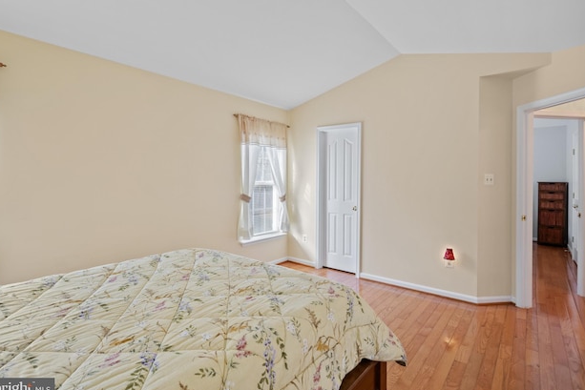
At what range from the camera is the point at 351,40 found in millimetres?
2927

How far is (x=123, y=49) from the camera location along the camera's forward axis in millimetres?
2464

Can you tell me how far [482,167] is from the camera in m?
2.97

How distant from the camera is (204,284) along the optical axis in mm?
1537

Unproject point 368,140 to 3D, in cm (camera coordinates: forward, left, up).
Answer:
(369, -98, 70)

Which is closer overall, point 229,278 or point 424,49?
point 229,278

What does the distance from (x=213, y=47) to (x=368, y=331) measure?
2.64m

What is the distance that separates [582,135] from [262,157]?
3.78 metres

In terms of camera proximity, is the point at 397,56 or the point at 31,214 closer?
the point at 31,214

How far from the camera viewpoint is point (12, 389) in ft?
2.65

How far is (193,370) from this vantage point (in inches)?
32.9

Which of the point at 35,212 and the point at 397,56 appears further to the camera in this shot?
the point at 397,56

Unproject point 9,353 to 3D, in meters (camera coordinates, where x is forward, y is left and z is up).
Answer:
(0.92, 0.91, -0.51)

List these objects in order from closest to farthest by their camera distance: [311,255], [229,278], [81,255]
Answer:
[229,278]
[81,255]
[311,255]

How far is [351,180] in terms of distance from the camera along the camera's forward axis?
13.0ft

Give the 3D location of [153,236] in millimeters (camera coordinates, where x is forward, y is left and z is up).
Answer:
(2895, 1396, -423)

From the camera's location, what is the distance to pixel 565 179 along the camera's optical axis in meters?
5.57

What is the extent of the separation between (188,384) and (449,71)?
3.53 meters

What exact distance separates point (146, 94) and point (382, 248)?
10.3 feet

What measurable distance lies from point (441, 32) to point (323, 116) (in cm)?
175

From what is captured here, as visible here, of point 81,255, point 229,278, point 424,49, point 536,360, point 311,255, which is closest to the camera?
point 229,278

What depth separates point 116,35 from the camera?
2.31 meters

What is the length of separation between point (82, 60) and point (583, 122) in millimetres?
5065
